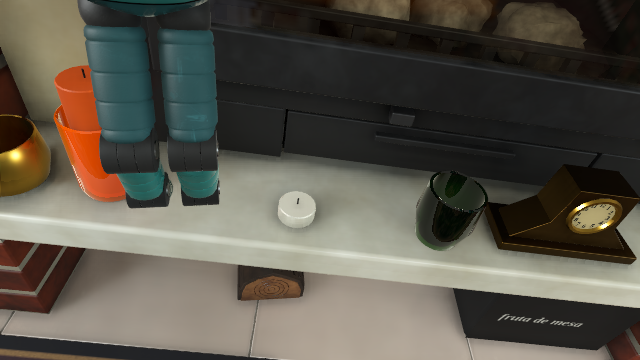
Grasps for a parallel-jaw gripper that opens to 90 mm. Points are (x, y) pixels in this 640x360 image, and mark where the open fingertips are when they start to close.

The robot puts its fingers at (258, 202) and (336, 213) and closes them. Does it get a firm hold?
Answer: Yes

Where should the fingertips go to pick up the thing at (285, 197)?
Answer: [[268, 207], [325, 216]]

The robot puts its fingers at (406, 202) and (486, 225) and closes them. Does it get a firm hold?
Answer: Yes

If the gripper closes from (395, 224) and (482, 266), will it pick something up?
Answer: No

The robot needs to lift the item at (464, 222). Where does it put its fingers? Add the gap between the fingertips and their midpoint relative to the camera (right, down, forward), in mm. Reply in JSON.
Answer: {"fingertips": [[411, 193], [486, 231]], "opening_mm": 79, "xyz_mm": [126, 32, 389]}

